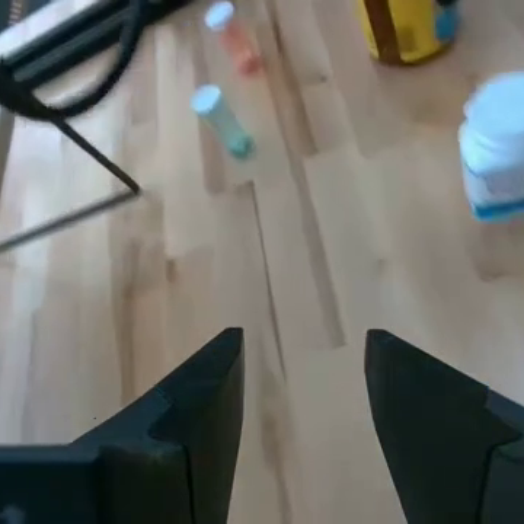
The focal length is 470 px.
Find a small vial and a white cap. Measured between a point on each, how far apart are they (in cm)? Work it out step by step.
Small vial: pixel (208, 104), depth ~ 35.5 cm
White cap: pixel (513, 106), depth ~ 22.7 cm
Gap across the image ~ 16.8 cm
Depth gap = 35.5 - 22.7 = 12.8 cm
Straight-line distance = sqrt(gap across the image**2 + depth gap**2) = sqrt(16.8**2 + 12.8**2) = 21.1 cm
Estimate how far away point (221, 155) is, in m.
0.41
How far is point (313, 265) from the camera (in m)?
0.33
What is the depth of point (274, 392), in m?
0.31
